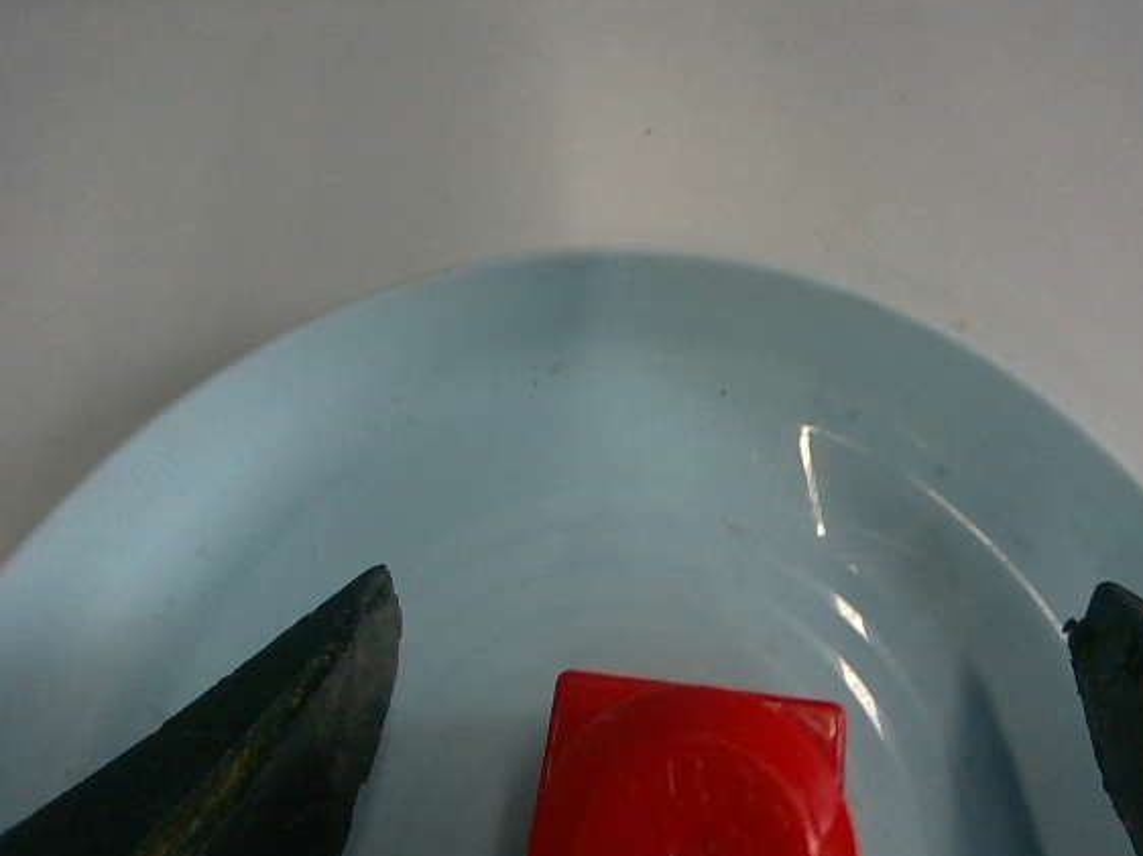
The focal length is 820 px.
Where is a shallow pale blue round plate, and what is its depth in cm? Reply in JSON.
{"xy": [676, 468], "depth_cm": 13.5}
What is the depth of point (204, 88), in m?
0.185
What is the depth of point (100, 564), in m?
0.116
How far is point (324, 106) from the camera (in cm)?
18.2
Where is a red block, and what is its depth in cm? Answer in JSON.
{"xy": [676, 783], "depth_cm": 7.1}
